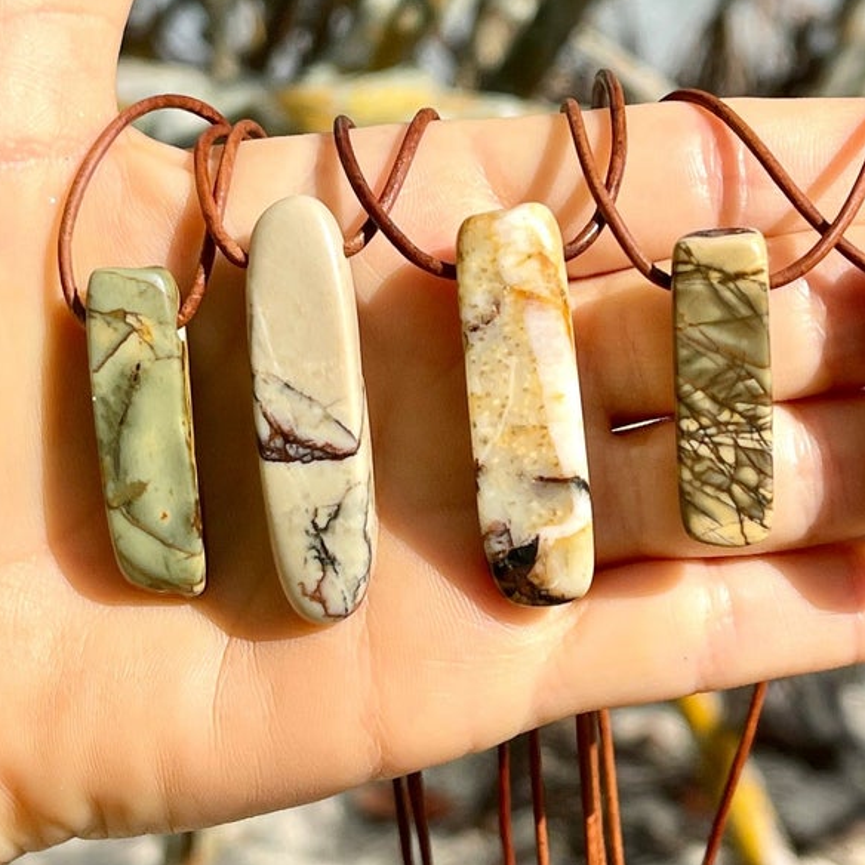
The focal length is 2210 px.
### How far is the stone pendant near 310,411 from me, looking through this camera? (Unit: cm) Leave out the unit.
25.5

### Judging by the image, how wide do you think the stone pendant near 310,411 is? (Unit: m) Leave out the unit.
0.013

